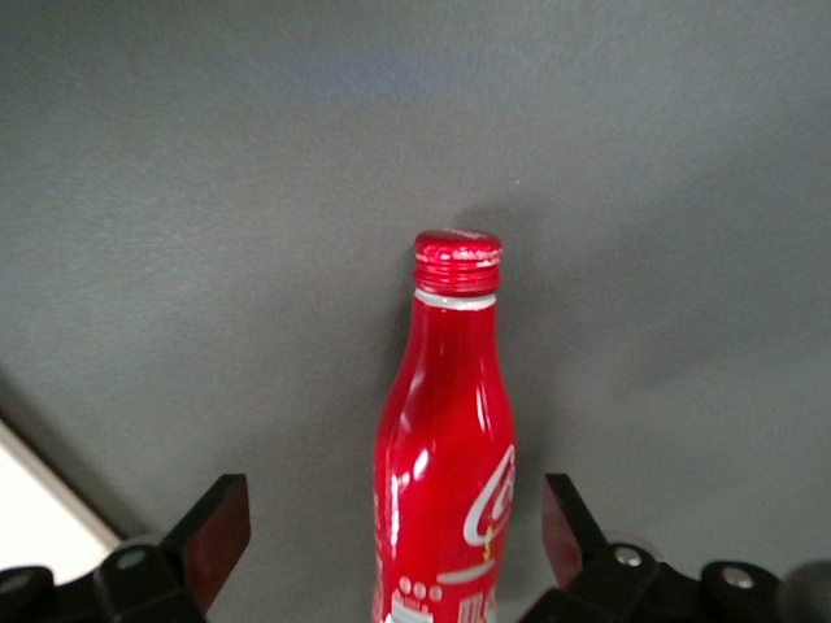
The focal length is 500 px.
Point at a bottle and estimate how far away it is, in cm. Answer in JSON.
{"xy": [446, 464], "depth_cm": 15.7}
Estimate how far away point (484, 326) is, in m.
0.158
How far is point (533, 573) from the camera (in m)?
0.224
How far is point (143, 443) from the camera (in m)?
0.204
